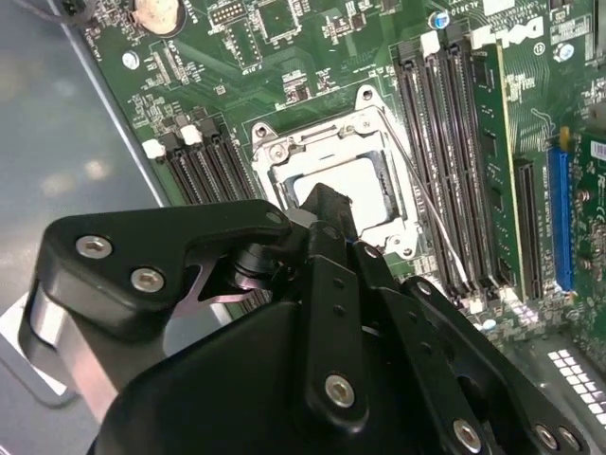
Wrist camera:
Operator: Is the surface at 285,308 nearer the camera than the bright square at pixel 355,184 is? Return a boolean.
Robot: true
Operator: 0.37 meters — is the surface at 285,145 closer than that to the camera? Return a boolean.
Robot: true
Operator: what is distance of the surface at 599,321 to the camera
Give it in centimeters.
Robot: 20.7 centimeters
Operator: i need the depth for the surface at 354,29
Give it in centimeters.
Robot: 17.4 centimeters
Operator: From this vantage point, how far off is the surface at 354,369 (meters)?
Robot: 0.069 meters
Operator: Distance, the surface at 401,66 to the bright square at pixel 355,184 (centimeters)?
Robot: 6.1 centimeters
